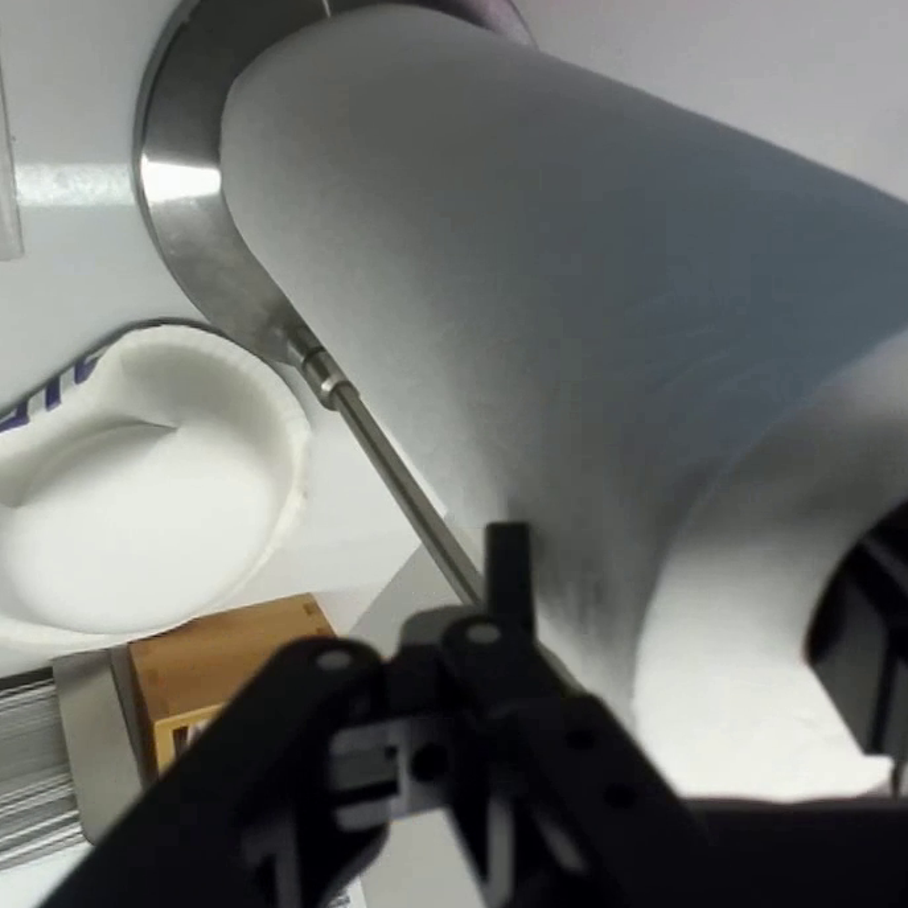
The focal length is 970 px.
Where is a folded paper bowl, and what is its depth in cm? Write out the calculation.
Position in the image: (132, 529)
Edges: (40, 392), (200, 615)
Size in the image = sqrt((200 - 40)**2 + (615 - 392)**2) = 274 px
Real size ~ 11.2 cm
Depth = focal length * real size / size in the image = 970 * 11.2 / 274 = 39.6 cm
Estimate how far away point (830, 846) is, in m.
0.091
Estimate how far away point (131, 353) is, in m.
0.372
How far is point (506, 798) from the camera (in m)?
0.101
